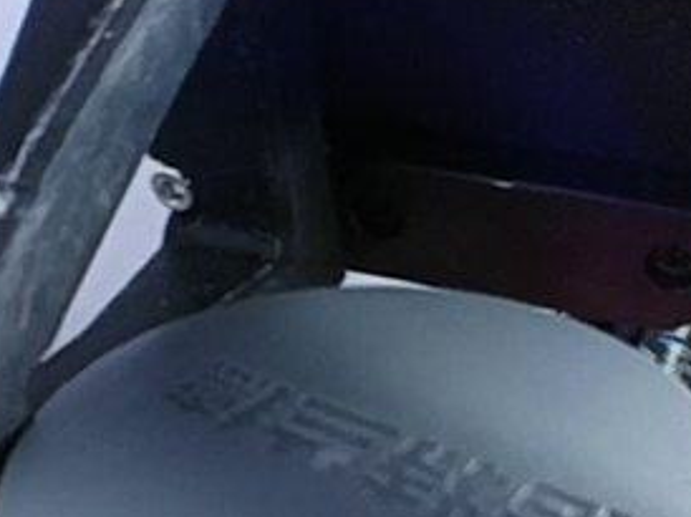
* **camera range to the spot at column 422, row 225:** 11.2 cm.
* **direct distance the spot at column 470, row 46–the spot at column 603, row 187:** 2.3 cm.
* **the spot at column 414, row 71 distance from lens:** 10.2 cm.
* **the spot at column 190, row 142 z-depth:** 10.1 cm.
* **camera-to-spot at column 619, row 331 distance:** 11.1 cm.
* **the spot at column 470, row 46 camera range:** 9.7 cm.
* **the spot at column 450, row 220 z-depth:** 11.0 cm.
